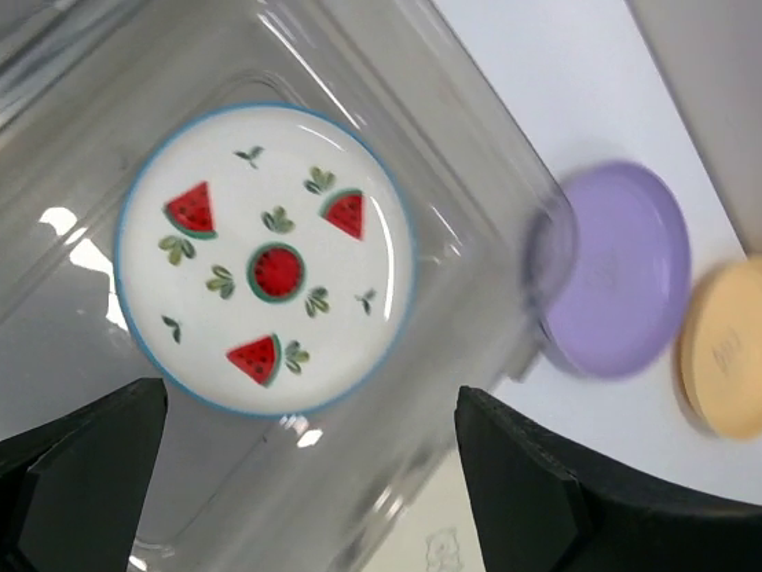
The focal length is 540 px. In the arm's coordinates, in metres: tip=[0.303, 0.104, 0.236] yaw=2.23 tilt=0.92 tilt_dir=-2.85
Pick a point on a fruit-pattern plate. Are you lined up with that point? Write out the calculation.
Fruit-pattern plate: pixel (266, 245)
Spot straight below the gripper: (176, 345)
Gap right in the picture ≈ 0.059 m
Gap up in the picture ≈ 0.067 m
Picture right, in the arm's axes = (cos(yaw), sin(yaw)) = (cos(2.23), sin(2.23)) = (-0.612, 0.790)
Picture up, in the arm's axes = (-sin(yaw), cos(yaw)) = (-0.790, -0.612)
Move = gap right · picture right + gap up · picture up = 0.059 · (-0.612, 0.790) + 0.067 · (-0.790, -0.612) = (-0.089, 0.006) m
New position = tip + move = (0.303, 0.104) + (-0.089, 0.006) = (0.214, 0.110) m
Distance to move = √((-0.089)² + 0.006²) = 0.089 m
Lined up (within 0.02 m)? 0.089 ≥ 0.02, so no
